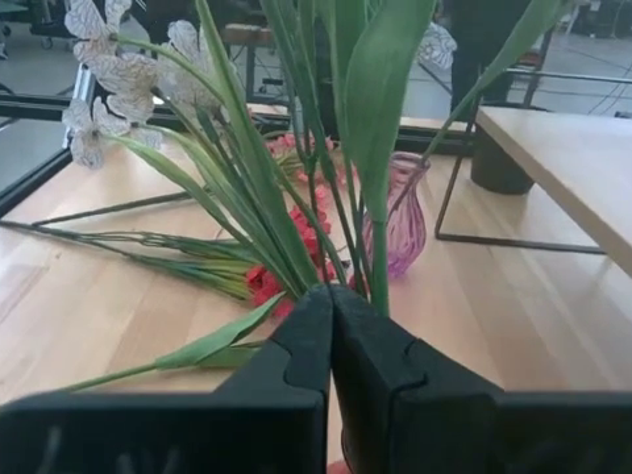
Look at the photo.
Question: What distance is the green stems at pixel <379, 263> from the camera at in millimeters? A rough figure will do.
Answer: about 142 millimetres

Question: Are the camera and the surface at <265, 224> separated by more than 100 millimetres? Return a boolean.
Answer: true

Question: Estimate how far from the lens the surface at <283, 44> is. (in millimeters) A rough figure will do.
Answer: about 130 millimetres

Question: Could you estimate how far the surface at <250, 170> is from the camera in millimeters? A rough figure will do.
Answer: about 142 millimetres

